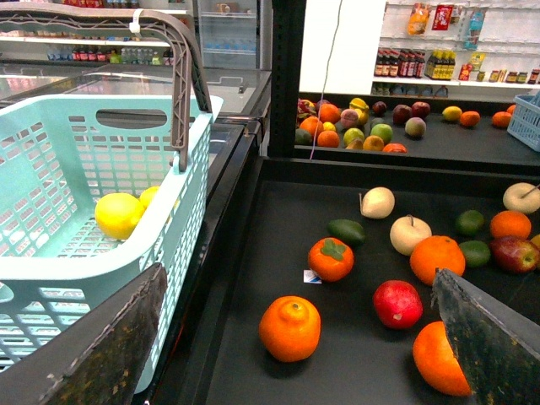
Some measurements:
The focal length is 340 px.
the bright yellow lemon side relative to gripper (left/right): Left.
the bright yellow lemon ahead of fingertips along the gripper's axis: 12.4 inches.
